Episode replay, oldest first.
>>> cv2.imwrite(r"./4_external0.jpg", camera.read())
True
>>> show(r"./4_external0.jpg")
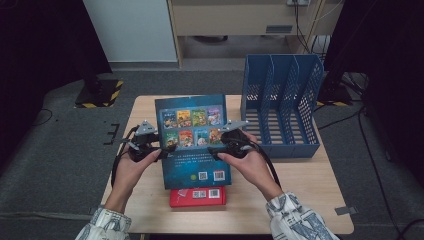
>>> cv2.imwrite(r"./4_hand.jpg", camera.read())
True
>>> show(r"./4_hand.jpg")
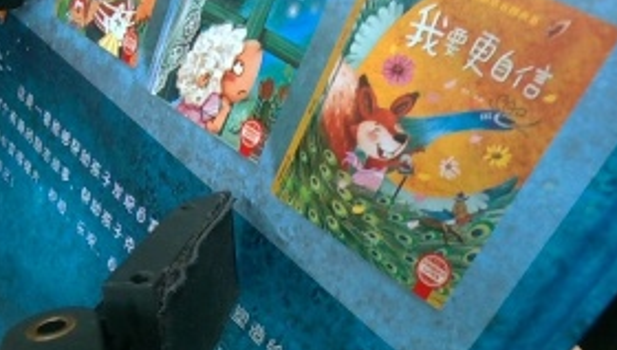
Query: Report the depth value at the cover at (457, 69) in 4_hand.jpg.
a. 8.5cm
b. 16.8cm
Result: a
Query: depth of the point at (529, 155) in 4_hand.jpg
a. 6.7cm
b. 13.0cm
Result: a
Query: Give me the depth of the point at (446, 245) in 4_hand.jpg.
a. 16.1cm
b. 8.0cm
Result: b
